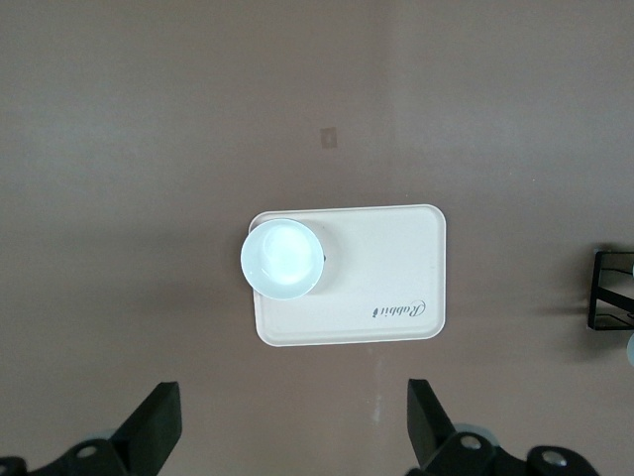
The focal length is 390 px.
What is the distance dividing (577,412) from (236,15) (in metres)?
0.848

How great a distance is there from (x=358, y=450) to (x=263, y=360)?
23.4 cm

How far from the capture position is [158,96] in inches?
22.29

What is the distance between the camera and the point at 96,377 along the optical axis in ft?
2.095

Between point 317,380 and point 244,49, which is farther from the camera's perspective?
point 317,380

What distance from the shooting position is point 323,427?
2.161 ft

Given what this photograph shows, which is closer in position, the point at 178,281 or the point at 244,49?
the point at 244,49

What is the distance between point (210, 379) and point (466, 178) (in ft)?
1.728

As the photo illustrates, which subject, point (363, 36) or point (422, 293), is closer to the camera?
point (363, 36)

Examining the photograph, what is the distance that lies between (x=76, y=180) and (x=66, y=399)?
0.368m

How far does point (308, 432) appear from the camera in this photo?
2.166 ft

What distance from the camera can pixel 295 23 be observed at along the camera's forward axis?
21.72 inches

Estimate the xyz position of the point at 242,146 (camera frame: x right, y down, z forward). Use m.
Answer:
(-0.118, -0.145, 0.580)

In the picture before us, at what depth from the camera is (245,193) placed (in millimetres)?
592

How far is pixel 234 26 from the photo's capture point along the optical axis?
1.809ft

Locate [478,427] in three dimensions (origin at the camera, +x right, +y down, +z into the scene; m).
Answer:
(0.276, 0.323, 0.663)

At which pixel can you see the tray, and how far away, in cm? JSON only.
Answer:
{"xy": [385, 273], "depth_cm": 61.4}

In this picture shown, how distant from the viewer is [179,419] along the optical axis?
0.154m
